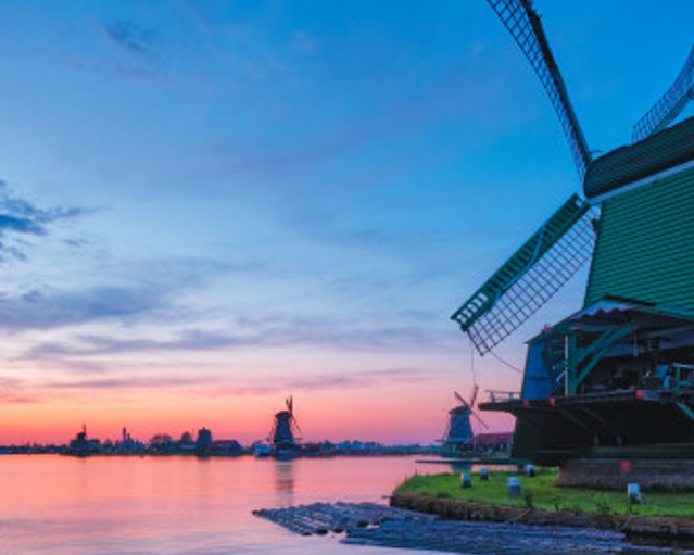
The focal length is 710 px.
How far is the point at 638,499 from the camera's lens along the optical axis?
2835cm

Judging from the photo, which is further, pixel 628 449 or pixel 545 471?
pixel 545 471

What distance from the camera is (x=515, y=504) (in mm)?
30669

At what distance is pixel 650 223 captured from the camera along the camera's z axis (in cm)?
3744

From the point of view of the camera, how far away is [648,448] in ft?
105

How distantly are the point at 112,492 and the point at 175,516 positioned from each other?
1196 inches

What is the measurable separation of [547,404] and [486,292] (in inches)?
428

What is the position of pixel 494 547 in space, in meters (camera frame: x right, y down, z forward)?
(5.04, 9.25, 23.94)

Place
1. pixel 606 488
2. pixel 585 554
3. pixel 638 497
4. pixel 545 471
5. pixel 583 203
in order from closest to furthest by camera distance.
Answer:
pixel 585 554 → pixel 638 497 → pixel 606 488 → pixel 583 203 → pixel 545 471

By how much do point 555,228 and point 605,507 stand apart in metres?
20.5

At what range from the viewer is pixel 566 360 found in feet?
116

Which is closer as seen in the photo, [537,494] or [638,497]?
[638,497]

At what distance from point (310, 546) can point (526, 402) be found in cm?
1392

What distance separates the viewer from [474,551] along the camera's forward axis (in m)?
24.1

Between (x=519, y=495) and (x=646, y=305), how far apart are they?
1053 centimetres

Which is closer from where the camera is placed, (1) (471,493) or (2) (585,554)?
(2) (585,554)

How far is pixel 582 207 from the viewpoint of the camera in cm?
4340

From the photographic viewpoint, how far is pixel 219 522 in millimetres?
39520

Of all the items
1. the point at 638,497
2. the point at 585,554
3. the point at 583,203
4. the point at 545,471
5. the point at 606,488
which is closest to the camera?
the point at 585,554

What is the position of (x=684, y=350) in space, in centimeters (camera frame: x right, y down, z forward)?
(1628, 356, 3480)

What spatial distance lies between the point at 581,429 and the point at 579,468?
6.34 feet

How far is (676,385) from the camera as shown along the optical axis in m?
29.6

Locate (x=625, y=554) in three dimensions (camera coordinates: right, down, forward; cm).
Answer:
(884, 884, 2246)
